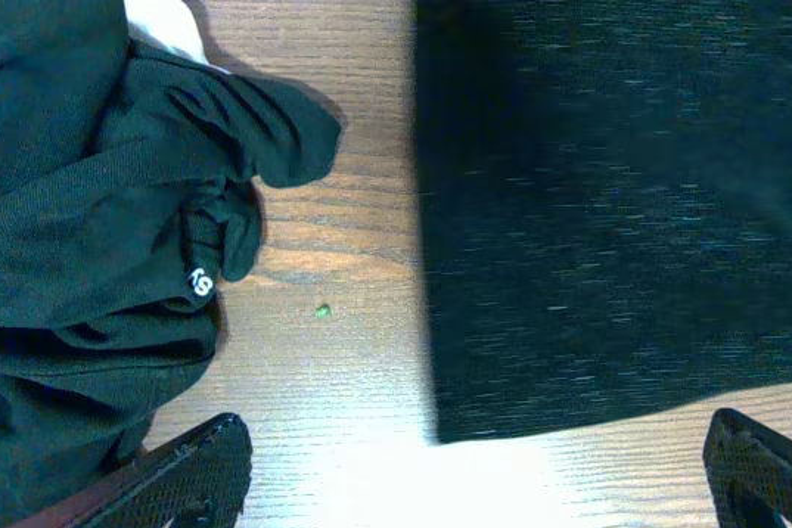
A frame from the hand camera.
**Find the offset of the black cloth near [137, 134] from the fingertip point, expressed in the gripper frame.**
5.8 inches left, 1.2 inches up and 5.8 inches forward from the fingertips.

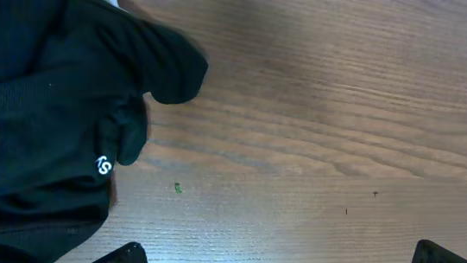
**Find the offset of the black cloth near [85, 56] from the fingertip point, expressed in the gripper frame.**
4.6 inches left, 2.0 inches up and 4.3 inches forward from the fingertips.

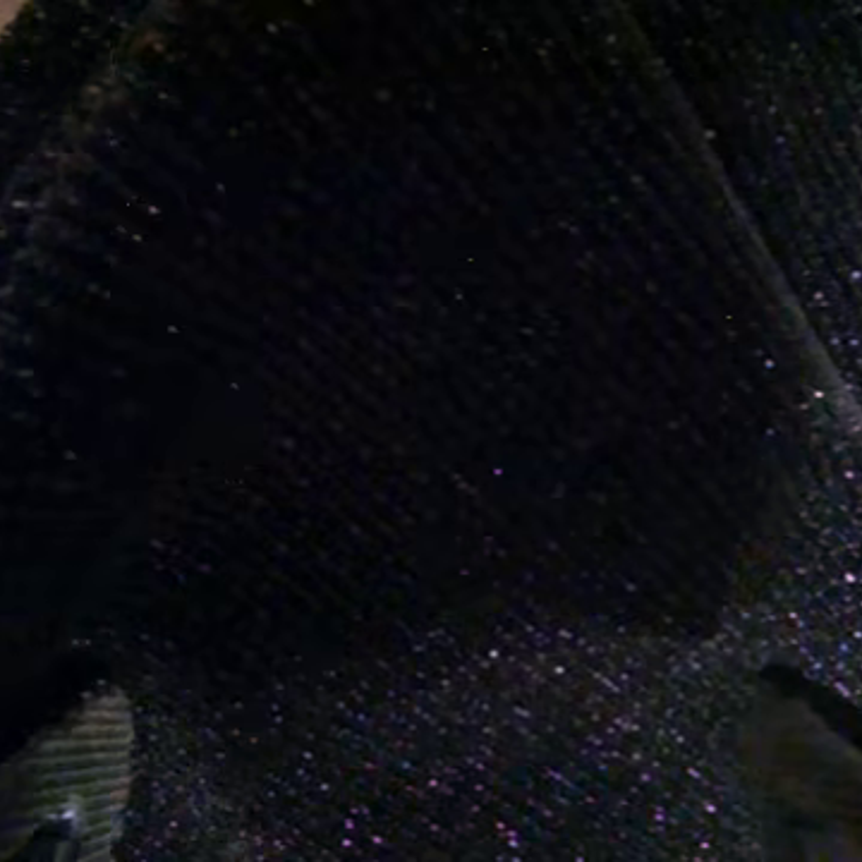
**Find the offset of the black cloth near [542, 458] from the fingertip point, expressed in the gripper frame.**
0.6 inches right, 1.0 inches up and 0.7 inches forward from the fingertips.

